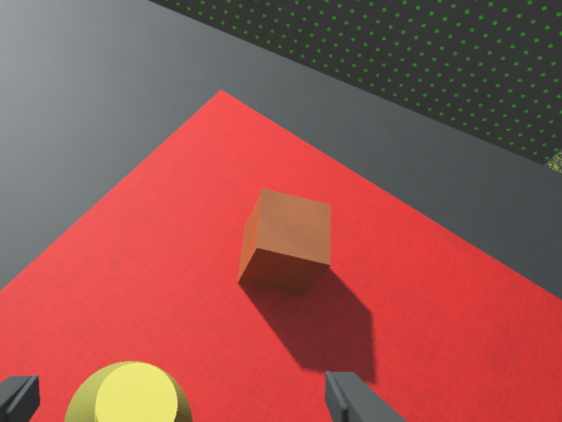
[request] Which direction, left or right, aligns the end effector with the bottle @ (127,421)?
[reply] left
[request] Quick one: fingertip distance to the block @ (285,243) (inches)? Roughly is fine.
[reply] 8 in
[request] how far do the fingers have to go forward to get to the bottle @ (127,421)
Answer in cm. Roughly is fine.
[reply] 5 cm
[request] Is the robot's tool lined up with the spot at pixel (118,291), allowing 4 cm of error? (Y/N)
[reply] N
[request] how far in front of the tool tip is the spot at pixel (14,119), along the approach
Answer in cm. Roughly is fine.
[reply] 28 cm
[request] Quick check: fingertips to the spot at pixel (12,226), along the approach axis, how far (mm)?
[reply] 213 mm
